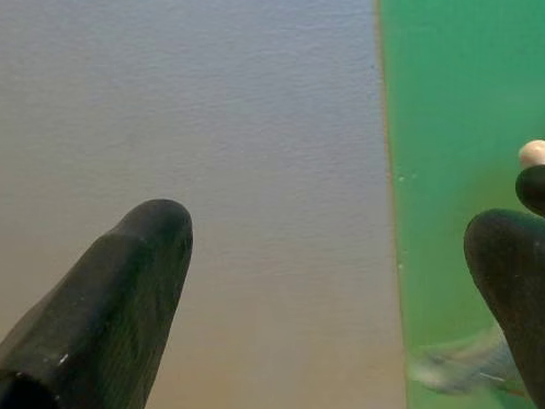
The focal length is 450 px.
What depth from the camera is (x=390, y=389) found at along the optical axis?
14.06 inches

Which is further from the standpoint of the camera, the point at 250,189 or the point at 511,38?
the point at 250,189

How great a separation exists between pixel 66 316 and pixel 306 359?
318 mm

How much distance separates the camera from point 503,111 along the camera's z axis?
0.218 metres

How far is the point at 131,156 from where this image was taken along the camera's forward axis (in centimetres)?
28.6

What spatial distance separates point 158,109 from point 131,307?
0.694 ft

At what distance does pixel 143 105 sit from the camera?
0.868ft

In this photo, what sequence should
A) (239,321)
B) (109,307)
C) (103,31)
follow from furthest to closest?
1. (239,321)
2. (103,31)
3. (109,307)

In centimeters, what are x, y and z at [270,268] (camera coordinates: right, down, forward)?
(-0.1, 4.4, 31.3)

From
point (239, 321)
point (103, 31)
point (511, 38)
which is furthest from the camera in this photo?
point (239, 321)

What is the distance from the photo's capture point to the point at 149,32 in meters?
0.240

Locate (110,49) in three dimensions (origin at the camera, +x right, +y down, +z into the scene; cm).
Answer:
(-9.0, -8.6, 24.9)

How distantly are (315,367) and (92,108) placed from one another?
252mm

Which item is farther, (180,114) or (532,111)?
(180,114)

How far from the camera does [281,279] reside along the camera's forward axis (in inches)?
12.46

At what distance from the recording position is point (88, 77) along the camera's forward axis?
0.856ft

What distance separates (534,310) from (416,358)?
0.276 meters

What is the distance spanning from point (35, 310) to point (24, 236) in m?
0.313

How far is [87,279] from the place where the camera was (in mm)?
69

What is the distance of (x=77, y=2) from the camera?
0.238m

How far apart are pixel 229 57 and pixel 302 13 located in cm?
4.6

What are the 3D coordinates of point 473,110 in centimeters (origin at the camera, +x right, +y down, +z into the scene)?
(10.3, -4.8, 22.1)

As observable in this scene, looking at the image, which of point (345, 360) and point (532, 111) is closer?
point (532, 111)
